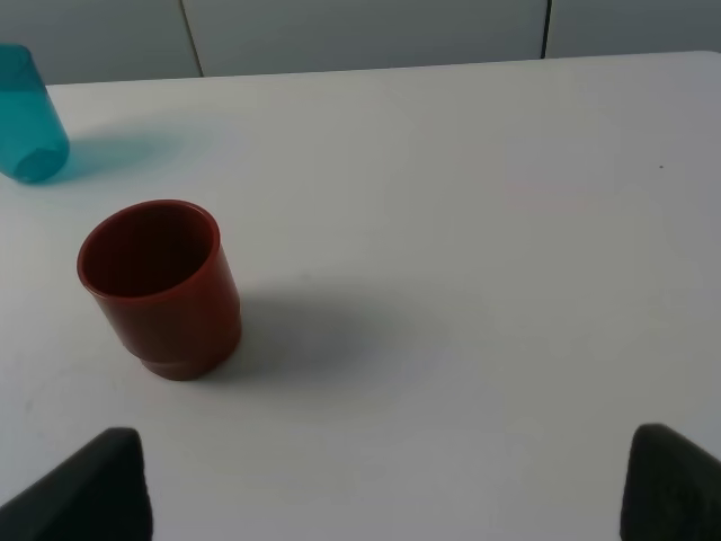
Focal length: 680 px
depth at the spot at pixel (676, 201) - 46.0 centimeters.
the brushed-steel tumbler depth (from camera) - No brushed-steel tumbler in this image.
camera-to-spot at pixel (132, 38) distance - 70.4 centimeters.
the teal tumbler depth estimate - 48.6 centimeters.
